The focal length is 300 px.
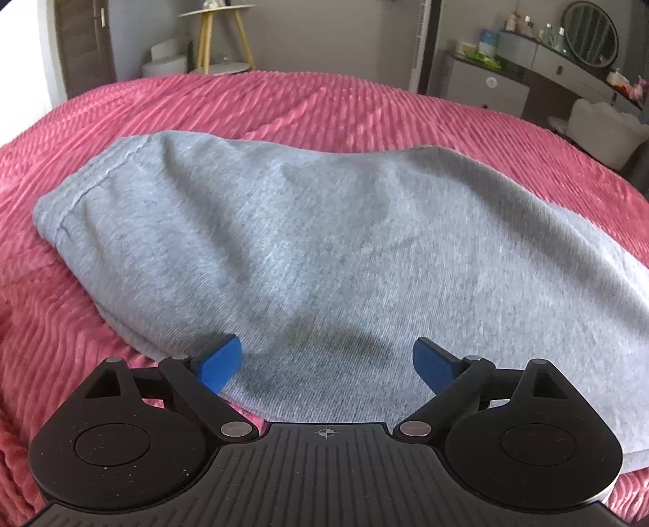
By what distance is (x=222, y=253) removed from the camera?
0.622 ft

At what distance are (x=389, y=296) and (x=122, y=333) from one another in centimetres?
16.5

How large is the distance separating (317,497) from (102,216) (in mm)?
212

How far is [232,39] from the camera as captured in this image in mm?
1456

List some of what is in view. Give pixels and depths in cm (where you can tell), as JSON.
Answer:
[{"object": "yellow-legged stool", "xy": [219, 36], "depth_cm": 143.0}, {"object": "round mirror", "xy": [590, 32]}, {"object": "pink ribbed bedspread", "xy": [283, 106], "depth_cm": 40.0}, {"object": "white chair", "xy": [600, 129]}]

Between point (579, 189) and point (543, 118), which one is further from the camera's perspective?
point (543, 118)

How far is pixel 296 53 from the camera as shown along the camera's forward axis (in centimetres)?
153.5

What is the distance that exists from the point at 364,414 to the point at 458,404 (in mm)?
75

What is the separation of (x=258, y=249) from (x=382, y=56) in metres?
1.797

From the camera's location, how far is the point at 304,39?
4.789 ft

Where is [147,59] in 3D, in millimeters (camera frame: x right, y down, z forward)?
(-1282, -1483, 1493)

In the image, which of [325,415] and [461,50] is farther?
[461,50]

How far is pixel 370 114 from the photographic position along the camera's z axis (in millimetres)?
385

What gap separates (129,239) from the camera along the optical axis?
0.544ft

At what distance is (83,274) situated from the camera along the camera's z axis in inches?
6.03

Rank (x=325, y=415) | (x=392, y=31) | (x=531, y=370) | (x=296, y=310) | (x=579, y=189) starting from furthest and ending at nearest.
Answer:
1. (x=392, y=31)
2. (x=579, y=189)
3. (x=296, y=310)
4. (x=325, y=415)
5. (x=531, y=370)

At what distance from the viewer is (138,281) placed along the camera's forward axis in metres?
0.154

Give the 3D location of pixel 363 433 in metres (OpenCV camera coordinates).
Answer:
(0.008, 0.037, 0.060)
